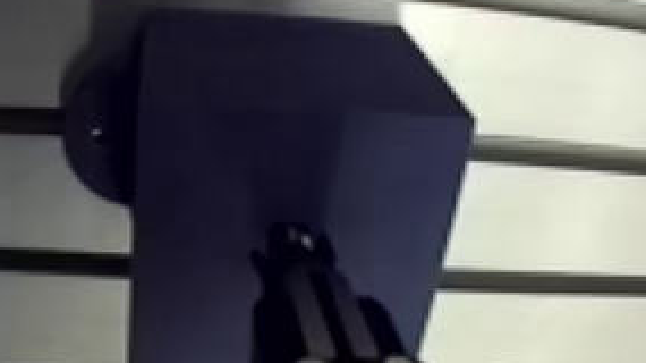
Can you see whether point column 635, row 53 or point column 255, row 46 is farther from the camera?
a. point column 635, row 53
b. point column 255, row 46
a
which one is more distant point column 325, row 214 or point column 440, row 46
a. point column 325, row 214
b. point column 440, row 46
b
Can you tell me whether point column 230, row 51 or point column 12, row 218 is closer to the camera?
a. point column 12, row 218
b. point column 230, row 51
b
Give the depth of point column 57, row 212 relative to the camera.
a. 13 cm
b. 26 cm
b
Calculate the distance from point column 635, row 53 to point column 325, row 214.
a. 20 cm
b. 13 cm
b
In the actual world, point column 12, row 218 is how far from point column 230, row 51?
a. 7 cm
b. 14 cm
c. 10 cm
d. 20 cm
c
